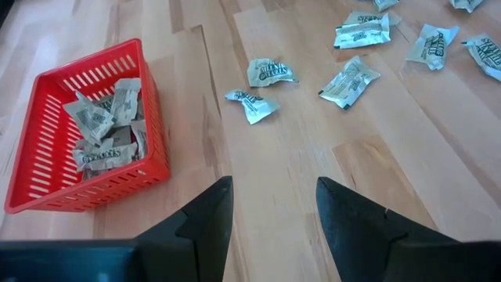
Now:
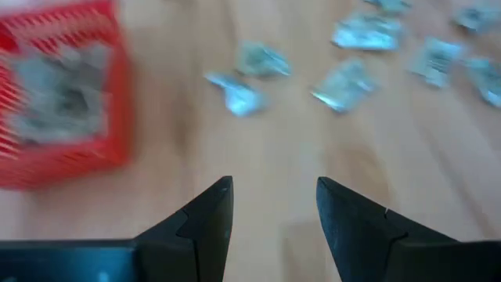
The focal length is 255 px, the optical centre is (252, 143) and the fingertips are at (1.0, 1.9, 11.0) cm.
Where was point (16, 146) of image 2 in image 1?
[77, 176]
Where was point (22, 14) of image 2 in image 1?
[72, 68]
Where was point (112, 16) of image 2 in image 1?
[141, 58]
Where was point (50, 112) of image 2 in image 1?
[101, 144]
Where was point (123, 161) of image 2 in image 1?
[165, 177]
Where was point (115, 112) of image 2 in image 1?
[151, 135]
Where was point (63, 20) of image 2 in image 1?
[104, 69]
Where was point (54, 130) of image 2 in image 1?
[106, 158]
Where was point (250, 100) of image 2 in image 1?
[264, 110]
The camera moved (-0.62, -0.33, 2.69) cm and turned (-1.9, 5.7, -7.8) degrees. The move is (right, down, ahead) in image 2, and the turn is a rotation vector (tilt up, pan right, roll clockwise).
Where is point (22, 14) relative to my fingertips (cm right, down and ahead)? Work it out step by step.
In image 1: (72, 68)
Lens distortion: small
Without the rotation = (72, 68) rotated by (1.9, -5.7, 7.8) degrees = (42, 24)
Disparity in x = 42 - 22 = 20 px
Pixels from centre = 42 - 252 = -210 px
Depth = (focal length · move right - pixels from centre · move ahead) / disparity = (255 · (-0.62) - (-210) · 2.69) / 20 = (-158.1 - (-564.9)) / 20 = 406.8 / 20 = 20.3 cm
Right of the camera ≈ -18.6 cm
Down from the camera ≈ -10.3 cm
Offset = (right, down, depth) - fingertips = (-18.6, -10.3, 20.3) - (1.0, 1.9, 11.0) = (-19.6, -12.2, 9.3) cm
Between the fingers? no
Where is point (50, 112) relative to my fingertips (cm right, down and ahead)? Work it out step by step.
In image 1: (101, 144)
Lens distortion: small, but the point shifts too little to triangulate reliably
Estimated depth ≈ 19.1 cm
Right of the camera ≈ -15.4 cm
Down from the camera ≈ -2.4 cm
Offset = (right, down, depth) - fingertips = (-15.4, -2.4, 19.1) - (1.0, 1.9, 11.0) = (-16.4, -4.3, 8.1) cm
Between the fingers? no
